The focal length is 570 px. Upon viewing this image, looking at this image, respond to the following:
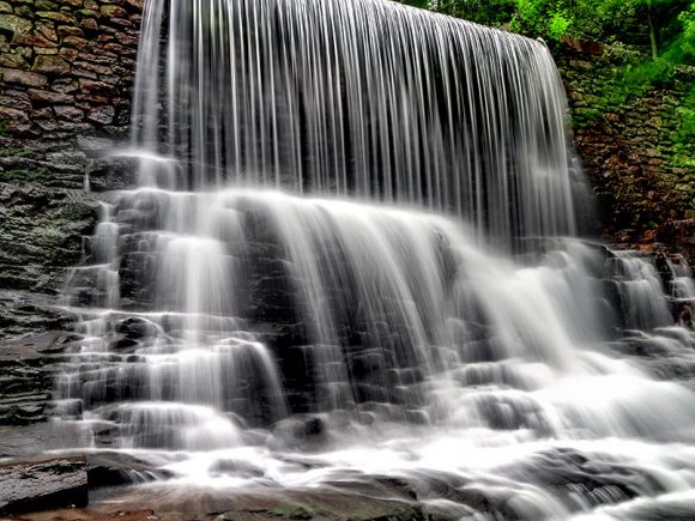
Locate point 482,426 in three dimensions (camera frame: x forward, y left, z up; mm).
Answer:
(4542, -1127, -1361)

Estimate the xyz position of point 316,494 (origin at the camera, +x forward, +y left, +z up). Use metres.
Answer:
(3.03, 0.14, -1.22)

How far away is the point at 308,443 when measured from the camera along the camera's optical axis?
13.1 feet

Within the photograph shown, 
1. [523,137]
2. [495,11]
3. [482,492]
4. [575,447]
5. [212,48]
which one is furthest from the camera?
[495,11]

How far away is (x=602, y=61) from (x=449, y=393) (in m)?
9.03

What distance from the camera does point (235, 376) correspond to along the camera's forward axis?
4379 mm

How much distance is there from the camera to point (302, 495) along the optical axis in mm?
3003

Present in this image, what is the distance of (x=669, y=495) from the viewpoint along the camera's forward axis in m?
3.48

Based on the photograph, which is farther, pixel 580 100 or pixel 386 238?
pixel 580 100

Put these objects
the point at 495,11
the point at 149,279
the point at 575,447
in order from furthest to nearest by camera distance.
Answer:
the point at 495,11 → the point at 149,279 → the point at 575,447

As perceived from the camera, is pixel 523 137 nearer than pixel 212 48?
No

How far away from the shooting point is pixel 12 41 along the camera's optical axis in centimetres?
677

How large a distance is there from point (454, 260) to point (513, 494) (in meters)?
3.87

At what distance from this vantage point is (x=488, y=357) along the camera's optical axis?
5.93 m

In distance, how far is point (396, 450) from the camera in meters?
3.98

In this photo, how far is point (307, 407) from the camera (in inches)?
176

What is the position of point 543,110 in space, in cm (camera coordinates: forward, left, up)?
(999, -366, 277)

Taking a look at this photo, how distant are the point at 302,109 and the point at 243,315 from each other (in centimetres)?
407

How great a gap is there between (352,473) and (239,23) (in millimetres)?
6397

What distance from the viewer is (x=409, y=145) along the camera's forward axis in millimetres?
8918

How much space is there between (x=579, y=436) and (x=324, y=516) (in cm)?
275

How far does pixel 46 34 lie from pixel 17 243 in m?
2.91

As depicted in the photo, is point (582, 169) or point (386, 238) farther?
point (582, 169)
